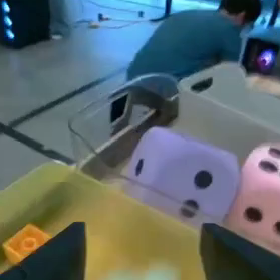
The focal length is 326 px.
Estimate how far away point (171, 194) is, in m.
0.269
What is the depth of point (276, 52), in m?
2.015
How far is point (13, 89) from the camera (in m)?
2.424
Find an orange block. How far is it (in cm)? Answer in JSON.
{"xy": [27, 243], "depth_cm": 28.2}
